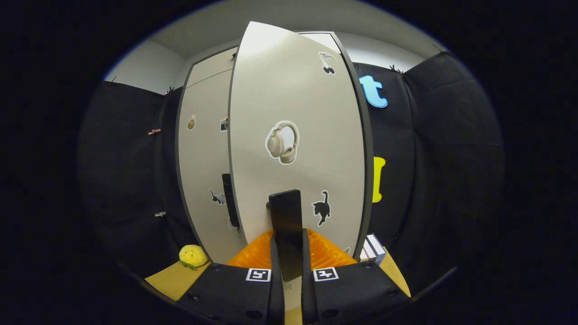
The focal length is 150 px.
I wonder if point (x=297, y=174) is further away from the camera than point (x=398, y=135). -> no
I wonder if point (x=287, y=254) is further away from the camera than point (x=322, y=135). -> no
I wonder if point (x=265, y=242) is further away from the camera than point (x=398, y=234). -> no
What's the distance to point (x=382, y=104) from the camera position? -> 51.2 centimeters
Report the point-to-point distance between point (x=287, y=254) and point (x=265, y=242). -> 3.2 centimeters
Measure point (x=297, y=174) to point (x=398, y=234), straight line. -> 83.4 centimeters
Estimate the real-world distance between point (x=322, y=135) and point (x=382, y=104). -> 60.1 centimeters
